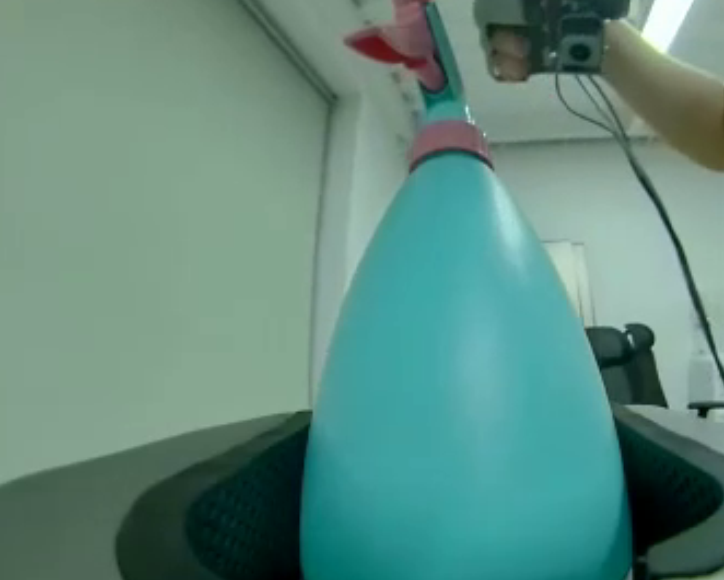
Comparing the surface at (628, 357) and the surface at (257, 373), the smaller distance from the camera belongs to the surface at (628, 357).
The range from the camera to the surface at (298, 246) is 1.81 metres.
The picture puts the surface at (344, 62) at a depth of 1.64 metres.
From the lens, the surface at (593, 156) is about 2.05 metres away.
